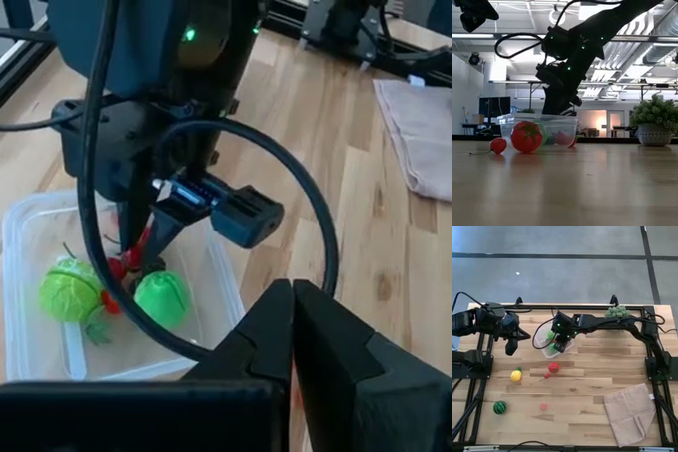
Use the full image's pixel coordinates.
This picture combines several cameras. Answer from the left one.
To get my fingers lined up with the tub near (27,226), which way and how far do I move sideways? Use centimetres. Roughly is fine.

24 centimetres to the left

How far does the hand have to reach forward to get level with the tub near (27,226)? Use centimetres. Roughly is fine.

27 centimetres

